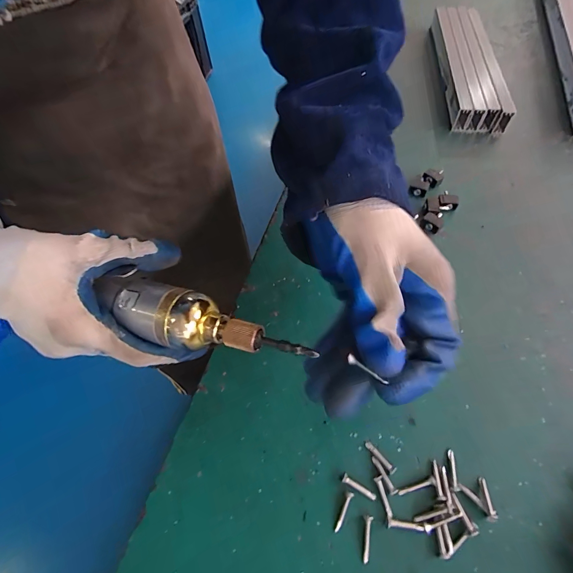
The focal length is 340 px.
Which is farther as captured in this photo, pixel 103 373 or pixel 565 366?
pixel 103 373

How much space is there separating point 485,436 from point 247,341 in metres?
0.185

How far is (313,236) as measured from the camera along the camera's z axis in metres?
0.219

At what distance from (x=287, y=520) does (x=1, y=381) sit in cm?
146.0

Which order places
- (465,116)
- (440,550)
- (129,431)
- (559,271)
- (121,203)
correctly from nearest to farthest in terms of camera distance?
(440,550), (559,271), (465,116), (121,203), (129,431)

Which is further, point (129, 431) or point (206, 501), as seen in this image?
point (129, 431)

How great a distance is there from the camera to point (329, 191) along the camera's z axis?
6.94 inches

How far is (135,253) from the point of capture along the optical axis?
22.6 centimetres

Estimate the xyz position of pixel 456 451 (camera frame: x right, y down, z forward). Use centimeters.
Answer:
(11.9, 11.6, 23.7)

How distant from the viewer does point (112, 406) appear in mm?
1608

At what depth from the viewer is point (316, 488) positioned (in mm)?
230

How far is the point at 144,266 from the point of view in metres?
0.229

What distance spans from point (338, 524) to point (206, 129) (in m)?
0.452

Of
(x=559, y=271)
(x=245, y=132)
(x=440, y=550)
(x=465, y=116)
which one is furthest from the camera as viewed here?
(x=245, y=132)

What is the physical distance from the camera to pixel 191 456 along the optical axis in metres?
0.242

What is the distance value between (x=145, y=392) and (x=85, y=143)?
1570 millimetres

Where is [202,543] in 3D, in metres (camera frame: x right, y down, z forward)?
(-0.054, 0.164, 0.216)

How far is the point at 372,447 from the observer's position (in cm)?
24.0

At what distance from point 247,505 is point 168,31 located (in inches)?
17.70

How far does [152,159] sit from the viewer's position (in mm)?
406

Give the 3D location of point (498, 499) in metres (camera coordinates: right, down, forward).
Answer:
(0.140, 0.141, 0.224)

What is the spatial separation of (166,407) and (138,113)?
1.606 metres

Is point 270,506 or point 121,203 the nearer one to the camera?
point 270,506
